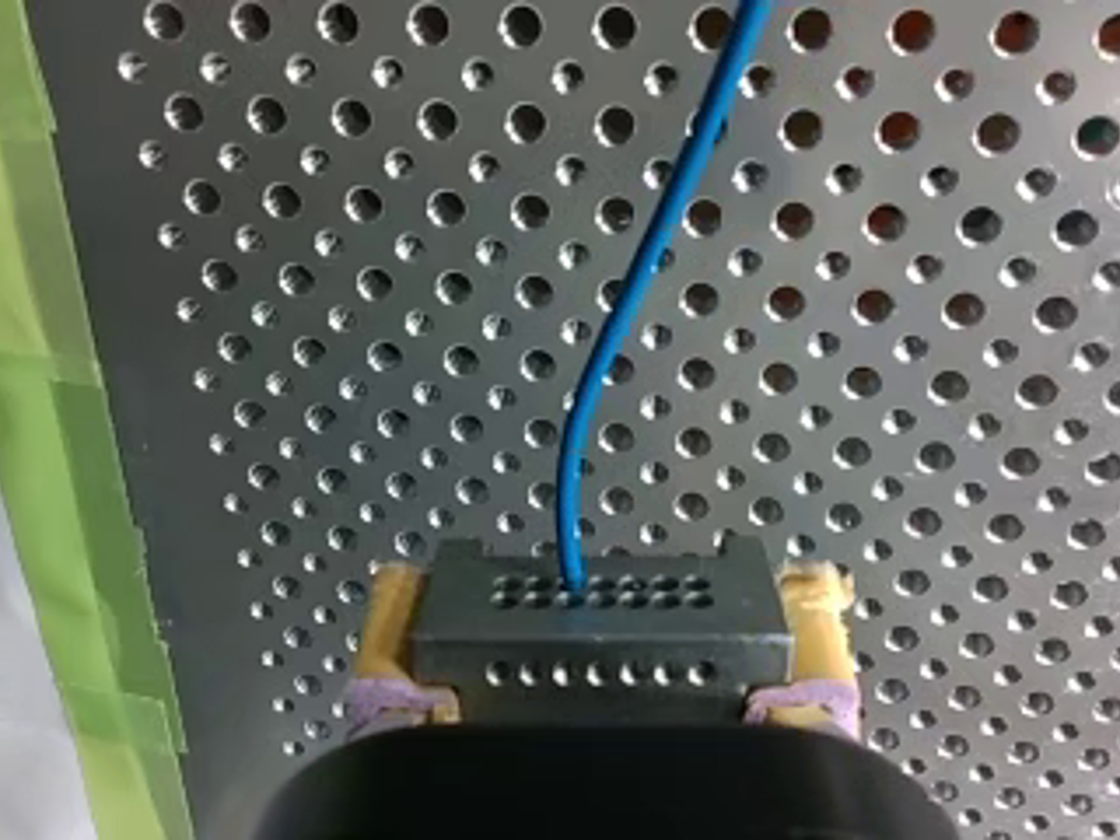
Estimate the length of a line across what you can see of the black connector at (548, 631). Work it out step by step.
True size ≈ 4.1 cm
Endpoints: (411, 631), (789, 631)
Apparent size = 789 - 411 = 378 px
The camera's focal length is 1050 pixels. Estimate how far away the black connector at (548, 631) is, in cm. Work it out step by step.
Depth = focal length · true size / apparent size = 1050 · 4.1 / 378 = 11.4 cm
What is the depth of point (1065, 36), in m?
0.210
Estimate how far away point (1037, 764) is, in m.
0.314
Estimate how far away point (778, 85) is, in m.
0.222
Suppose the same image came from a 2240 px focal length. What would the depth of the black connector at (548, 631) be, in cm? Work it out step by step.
Depth = focal length · true size / apparent size = 2240 · 4.1 / 378 = 24.3 cm
